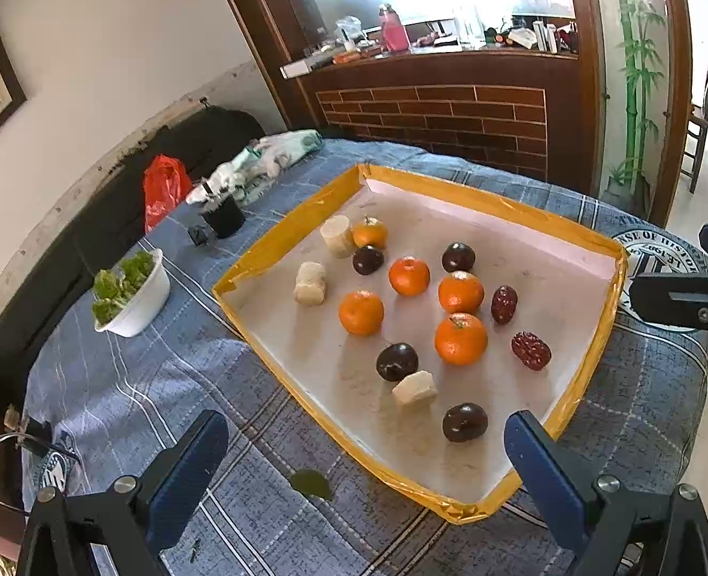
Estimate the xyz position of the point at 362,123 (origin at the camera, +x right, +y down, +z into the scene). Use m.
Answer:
(0.026, -0.660, 1.201)

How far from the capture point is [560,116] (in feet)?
2.212

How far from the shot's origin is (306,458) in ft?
0.713

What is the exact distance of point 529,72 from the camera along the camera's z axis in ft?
2.095

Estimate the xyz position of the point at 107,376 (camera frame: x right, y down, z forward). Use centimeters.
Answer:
(-35.7, 11.7, 36.4)

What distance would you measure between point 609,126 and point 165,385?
1.173 meters

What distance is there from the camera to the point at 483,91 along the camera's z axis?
30.29 inches

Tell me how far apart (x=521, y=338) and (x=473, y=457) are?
3.46 inches

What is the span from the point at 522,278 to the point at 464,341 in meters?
0.094

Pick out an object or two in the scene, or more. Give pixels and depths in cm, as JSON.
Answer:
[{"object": "brick counter", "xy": [438, 116], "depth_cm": 93.0}, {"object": "green leaf", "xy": [311, 484], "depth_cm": 20.1}, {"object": "red bag", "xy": [165, 189], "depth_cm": 100.6}, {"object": "yellow-rimmed tray", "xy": [283, 242], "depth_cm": 36.7}, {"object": "black cup", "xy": [224, 215], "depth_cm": 47.3}]

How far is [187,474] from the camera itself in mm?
73

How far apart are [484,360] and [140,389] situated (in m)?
0.355

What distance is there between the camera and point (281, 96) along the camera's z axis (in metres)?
1.510

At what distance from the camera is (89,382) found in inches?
14.79

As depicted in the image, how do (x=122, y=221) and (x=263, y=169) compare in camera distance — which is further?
(x=122, y=221)

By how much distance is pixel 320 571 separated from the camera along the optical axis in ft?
0.500

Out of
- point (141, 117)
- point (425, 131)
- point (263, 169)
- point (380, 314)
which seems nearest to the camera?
point (380, 314)

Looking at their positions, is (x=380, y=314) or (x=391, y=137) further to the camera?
(x=391, y=137)
